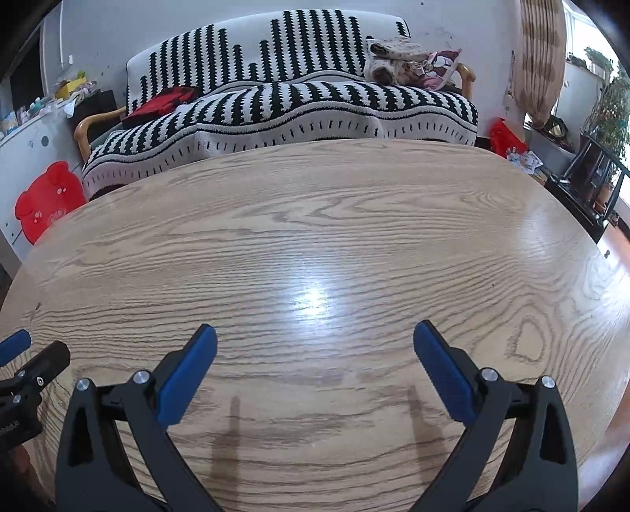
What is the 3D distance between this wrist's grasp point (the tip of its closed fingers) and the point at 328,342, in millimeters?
28

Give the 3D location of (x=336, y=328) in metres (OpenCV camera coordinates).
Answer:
(0.014, 0.046, 0.157)

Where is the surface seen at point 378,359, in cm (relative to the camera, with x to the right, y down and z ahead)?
(4.0, 6.3, 14.0)

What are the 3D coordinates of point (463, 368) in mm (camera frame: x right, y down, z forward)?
(54, 40, 70)

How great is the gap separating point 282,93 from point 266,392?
82.8 centimetres

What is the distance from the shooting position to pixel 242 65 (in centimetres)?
87.0

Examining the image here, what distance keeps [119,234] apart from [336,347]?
1.009ft

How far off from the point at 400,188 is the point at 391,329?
186mm

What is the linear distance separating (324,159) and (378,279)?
0.220 meters

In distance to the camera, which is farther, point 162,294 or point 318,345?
point 162,294

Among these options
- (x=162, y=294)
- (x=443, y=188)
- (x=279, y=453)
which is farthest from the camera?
(x=443, y=188)

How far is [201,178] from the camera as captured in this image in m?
0.320

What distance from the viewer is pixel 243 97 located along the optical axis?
2.204 ft

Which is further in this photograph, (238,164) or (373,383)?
(238,164)

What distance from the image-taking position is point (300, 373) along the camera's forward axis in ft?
0.447

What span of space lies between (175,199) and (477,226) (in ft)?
1.241

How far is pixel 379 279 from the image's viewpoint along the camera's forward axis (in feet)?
0.597

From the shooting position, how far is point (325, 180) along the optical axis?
28.6 centimetres

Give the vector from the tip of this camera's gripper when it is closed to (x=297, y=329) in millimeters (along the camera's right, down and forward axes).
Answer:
(-14, 11, 28)

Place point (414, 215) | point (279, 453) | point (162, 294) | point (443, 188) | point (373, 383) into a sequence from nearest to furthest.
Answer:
point (279, 453) < point (373, 383) < point (162, 294) < point (414, 215) < point (443, 188)

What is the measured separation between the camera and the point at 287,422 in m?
0.115

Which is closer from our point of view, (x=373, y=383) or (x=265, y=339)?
(x=373, y=383)

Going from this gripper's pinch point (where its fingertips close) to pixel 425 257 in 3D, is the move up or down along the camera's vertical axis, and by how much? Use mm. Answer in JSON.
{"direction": "up", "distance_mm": 38}

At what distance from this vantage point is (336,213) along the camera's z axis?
240 mm

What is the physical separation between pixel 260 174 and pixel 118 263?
21.6 centimetres

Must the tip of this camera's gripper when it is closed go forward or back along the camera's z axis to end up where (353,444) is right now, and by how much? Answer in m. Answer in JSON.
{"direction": "back", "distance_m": 0.025}

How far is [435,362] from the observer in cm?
8.6
